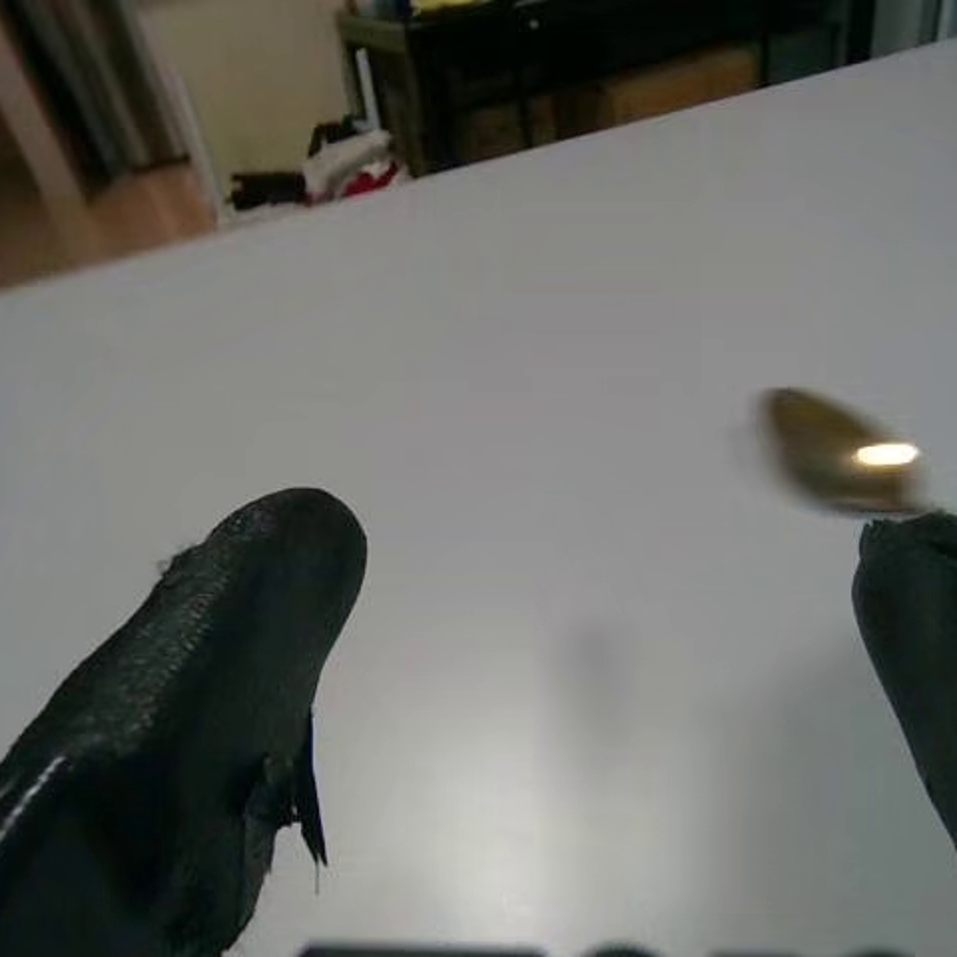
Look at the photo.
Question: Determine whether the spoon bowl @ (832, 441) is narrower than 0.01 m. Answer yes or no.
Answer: No.

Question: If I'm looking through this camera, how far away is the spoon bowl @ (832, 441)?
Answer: Approximately 23.9 cm.

